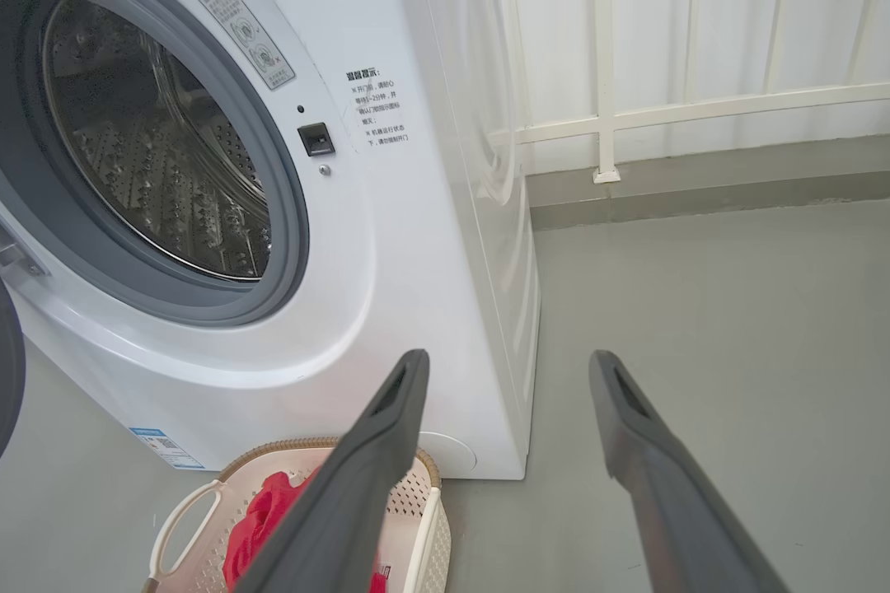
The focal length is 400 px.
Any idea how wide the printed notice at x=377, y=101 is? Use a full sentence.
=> From the image, the width of the printed notice at x=377, y=101 is estimated at 31 millimetres.
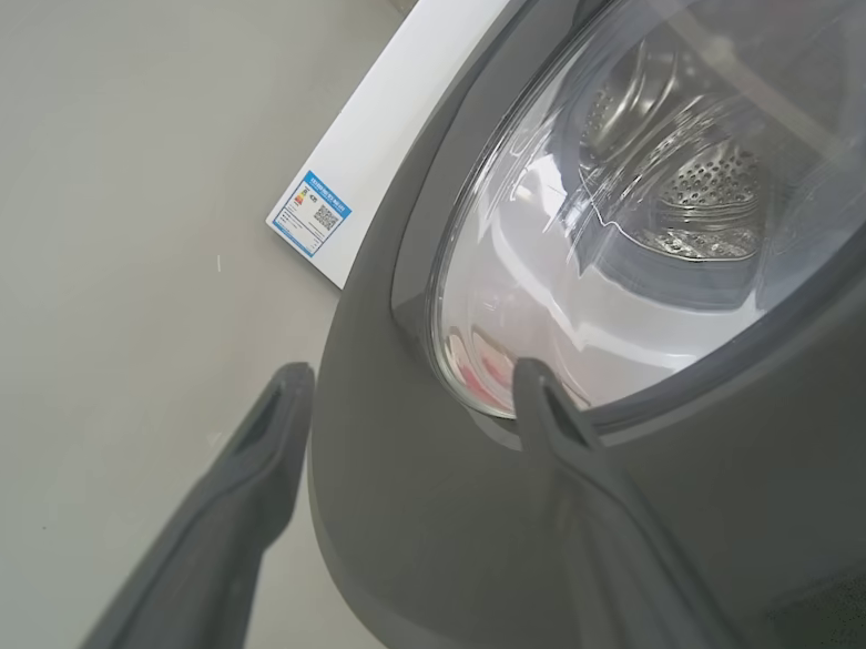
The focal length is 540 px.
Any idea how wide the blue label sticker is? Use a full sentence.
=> From the image, the width of the blue label sticker is estimated at 68 millimetres.
